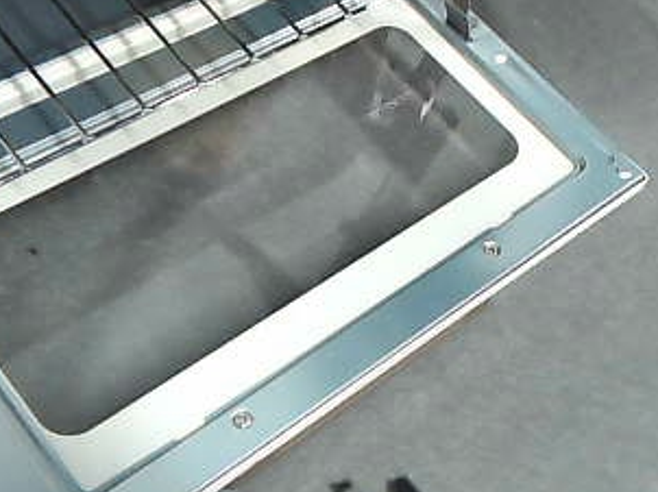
Which is nearer to us in this shot, the spot at pixel [478, 255] or the spot at pixel [282, 149]?
Answer:
the spot at pixel [478, 255]
What is the distance between the camera and the spot at pixel [567, 173] (cm)? Roughly is fine.
Answer:
~41 centimeters
From where this photo was taken, how far away is the spot at pixel [358, 271] (cm)? Roughly is fine.
Answer:
~37 centimeters
Distance from the spot at pixel [478, 255] to the spot at pixel [401, 177] (cm)? Roughly is fine.
Answer:
~9 centimeters
How far does the camera sit from the spot at pixel [554, 192] (cm)? Roughly is fine.
Answer:
~40 centimeters
Give me the depth of the spot at pixel [401, 177]. Give it in cm. Roughly is fine.
Answer:
~45 centimeters
